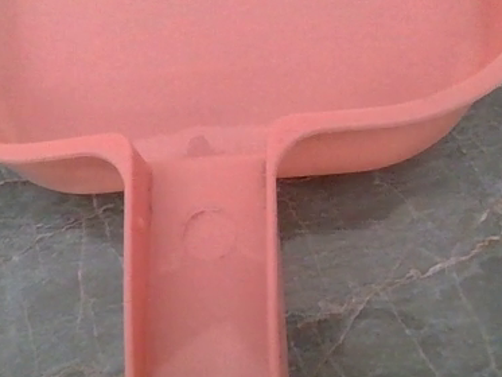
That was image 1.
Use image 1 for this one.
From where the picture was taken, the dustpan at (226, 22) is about 13.8 centimetres away.
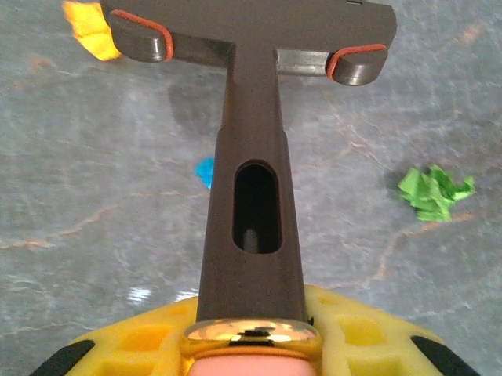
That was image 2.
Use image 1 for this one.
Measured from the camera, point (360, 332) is 12.0 centimetres away.
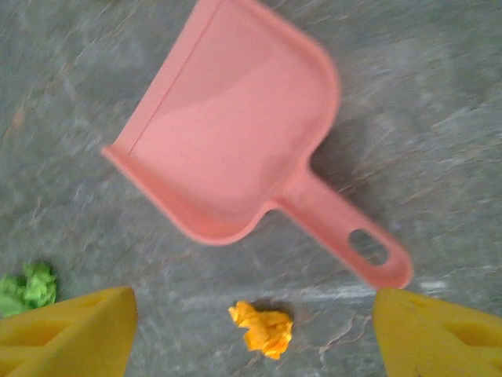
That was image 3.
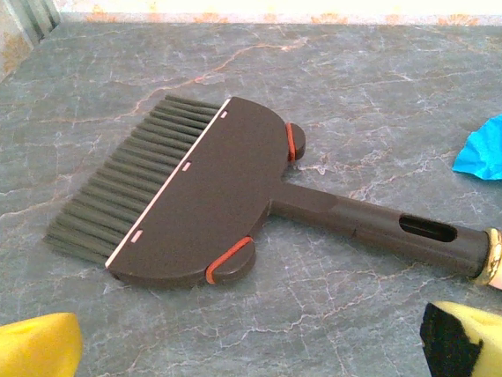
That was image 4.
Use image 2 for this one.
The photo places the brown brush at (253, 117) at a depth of 9.1 centimetres.
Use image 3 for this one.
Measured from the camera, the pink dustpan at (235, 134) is 20.9 centimetres away.
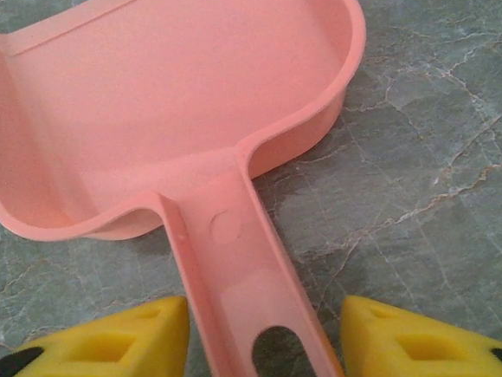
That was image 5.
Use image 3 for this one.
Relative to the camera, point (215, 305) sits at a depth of 23.6 centimetres.
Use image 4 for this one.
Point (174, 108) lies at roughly 26.3 centimetres from the camera.
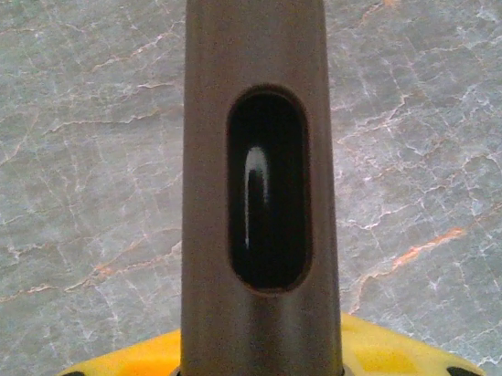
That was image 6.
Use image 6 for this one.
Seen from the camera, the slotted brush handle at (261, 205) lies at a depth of 6.0 centimetres.
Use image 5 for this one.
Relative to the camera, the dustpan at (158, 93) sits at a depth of 14.2 centimetres.
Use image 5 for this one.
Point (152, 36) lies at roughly 15.0 centimetres from the camera.
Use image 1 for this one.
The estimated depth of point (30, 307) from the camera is 12.5 centimetres.
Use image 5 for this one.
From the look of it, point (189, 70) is 14.2 centimetres from the camera.
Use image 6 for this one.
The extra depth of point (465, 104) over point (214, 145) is 18.6 centimetres.
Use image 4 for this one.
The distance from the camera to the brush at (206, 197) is 19.8 centimetres.
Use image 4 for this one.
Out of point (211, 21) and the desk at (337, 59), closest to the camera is the desk at (337, 59).
